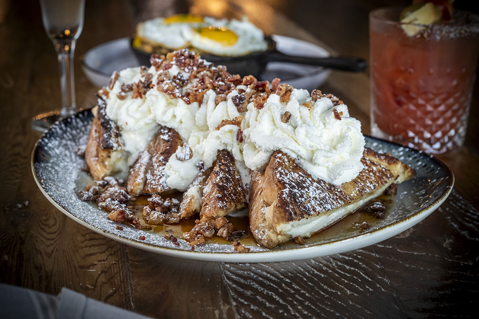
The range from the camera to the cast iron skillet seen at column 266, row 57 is 79.9 cm.
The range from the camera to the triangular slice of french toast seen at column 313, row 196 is 47.8 cm.
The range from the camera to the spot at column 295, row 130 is 49.2 cm.
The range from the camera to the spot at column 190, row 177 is 53.9 cm.
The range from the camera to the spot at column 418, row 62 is 64.9 cm.
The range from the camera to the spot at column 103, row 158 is 56.9 cm.
